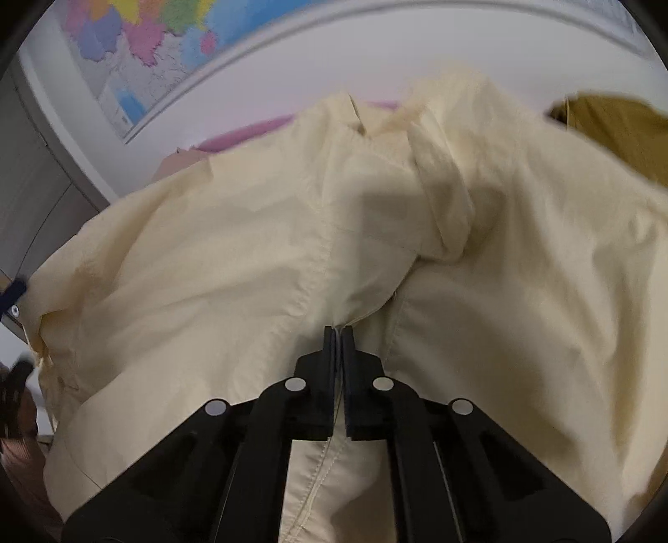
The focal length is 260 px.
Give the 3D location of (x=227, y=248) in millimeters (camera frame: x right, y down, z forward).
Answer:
(-75, -22, 167)

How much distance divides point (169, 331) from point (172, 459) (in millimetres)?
133

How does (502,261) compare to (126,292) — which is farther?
(126,292)

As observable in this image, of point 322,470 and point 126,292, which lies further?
point 126,292

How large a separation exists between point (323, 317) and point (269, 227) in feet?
0.252

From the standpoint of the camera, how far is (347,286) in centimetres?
12.6

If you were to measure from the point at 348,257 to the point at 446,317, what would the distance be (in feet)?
0.192

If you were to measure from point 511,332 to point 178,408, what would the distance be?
0.623 ft

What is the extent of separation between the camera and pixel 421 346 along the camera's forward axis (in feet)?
0.369

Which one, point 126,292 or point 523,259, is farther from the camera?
point 126,292

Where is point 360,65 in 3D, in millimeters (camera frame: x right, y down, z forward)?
(23, -189, 166)

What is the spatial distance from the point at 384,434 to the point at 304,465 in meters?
0.055

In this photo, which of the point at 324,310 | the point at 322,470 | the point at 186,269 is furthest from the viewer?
the point at 186,269

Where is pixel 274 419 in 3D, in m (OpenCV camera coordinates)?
(-0.016, 0.036, 0.058)

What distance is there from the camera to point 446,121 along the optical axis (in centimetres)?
14.6

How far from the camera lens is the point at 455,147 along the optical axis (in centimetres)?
14.3

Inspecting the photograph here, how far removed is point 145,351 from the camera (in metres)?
0.149

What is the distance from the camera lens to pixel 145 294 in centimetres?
17.2

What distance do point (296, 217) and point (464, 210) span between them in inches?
3.99

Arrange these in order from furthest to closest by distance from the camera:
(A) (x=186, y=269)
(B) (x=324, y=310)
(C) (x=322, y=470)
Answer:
(A) (x=186, y=269), (B) (x=324, y=310), (C) (x=322, y=470)

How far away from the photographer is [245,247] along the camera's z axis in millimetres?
162

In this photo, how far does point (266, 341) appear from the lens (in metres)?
0.127

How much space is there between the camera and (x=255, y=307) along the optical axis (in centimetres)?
14.0
